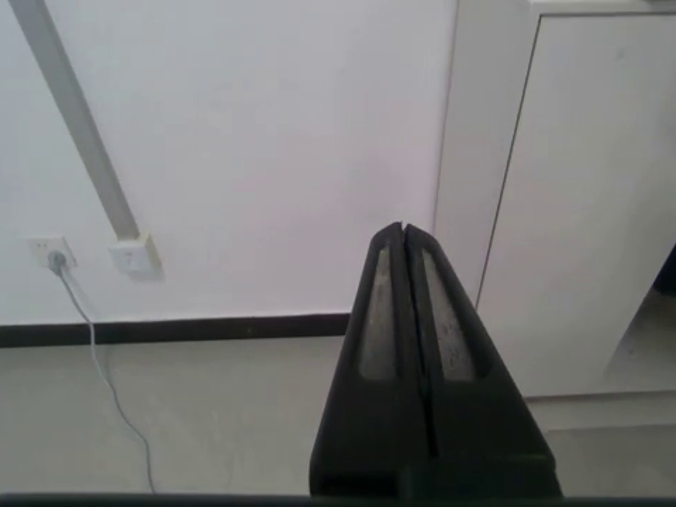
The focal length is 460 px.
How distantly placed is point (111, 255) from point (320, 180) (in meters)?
0.378

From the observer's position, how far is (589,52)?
369 millimetres

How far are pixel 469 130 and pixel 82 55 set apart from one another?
1.674 feet

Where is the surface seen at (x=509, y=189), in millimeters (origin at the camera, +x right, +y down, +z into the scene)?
(173, -65, 452)

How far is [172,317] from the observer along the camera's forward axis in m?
0.916

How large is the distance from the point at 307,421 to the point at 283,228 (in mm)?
356

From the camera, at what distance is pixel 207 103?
0.654 metres

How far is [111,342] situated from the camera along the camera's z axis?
3.090 feet

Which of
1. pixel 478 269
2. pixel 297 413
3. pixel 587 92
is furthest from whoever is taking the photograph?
pixel 297 413

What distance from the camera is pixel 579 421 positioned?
2.700 feet

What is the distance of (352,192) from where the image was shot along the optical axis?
74.8 cm

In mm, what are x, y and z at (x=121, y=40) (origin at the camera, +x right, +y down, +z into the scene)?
(-279, -276, 600)

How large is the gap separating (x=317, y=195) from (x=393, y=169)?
0.131 m

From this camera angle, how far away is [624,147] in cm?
42.9

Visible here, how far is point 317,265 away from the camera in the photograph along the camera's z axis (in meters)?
0.847

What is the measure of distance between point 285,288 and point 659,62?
0.673 meters

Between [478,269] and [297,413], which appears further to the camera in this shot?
[297,413]

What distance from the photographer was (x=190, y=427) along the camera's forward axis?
32.89 inches

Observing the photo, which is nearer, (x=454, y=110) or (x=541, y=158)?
(x=541, y=158)

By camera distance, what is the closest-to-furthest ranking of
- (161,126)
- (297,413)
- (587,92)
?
(587,92)
(161,126)
(297,413)

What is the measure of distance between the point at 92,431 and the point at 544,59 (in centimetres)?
91.1

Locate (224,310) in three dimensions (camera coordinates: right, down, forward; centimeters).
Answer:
(-22.5, 11.3, 91.1)

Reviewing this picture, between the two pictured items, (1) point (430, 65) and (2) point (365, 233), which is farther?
(2) point (365, 233)
